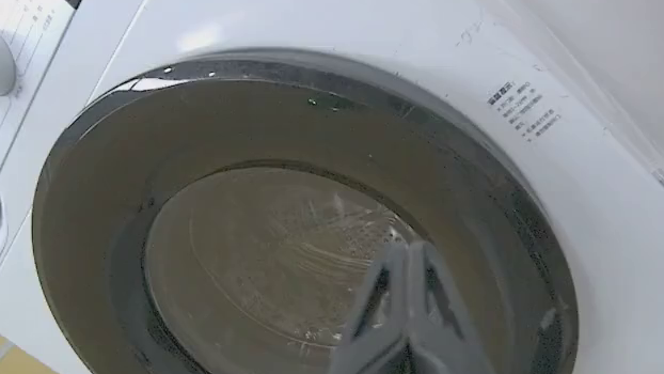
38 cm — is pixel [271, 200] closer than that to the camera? no
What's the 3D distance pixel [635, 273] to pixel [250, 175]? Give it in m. 0.336
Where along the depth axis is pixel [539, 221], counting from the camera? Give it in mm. 352
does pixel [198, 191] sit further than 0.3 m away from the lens yes
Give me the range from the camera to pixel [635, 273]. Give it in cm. 40.1
